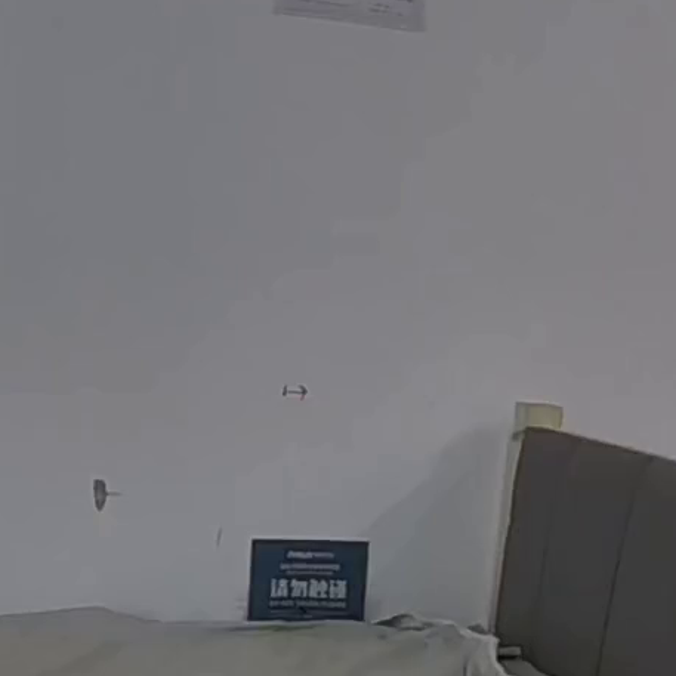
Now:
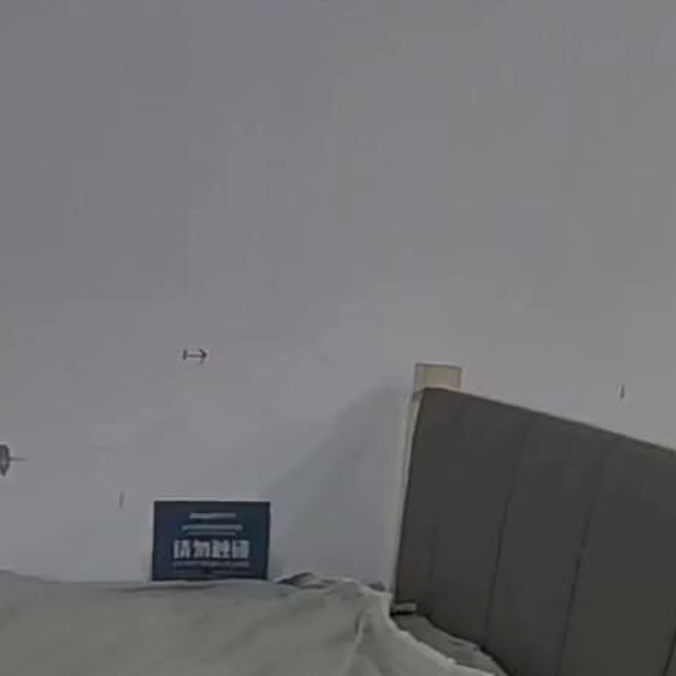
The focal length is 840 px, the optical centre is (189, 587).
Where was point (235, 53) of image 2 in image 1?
[333, 86]
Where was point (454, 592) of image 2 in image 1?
[561, 636]
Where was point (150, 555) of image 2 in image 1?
[246, 594]
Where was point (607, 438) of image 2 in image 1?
out of view
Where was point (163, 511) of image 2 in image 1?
[261, 549]
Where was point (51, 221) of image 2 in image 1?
[149, 253]
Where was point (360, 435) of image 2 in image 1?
[458, 475]
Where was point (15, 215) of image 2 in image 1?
[113, 247]
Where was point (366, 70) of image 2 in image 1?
[462, 104]
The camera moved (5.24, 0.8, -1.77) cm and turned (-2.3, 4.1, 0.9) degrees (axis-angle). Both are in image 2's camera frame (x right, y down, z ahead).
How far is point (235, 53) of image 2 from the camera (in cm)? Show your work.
Match in image 1: (333, 86)
Lens distortion: too large to triangulate
Estimated depth ≈ 105.7 cm
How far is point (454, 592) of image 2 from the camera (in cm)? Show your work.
Match in image 1: (561, 636)
Lens distortion: too large to triangulate
Estimated depth ≈ 99.8 cm
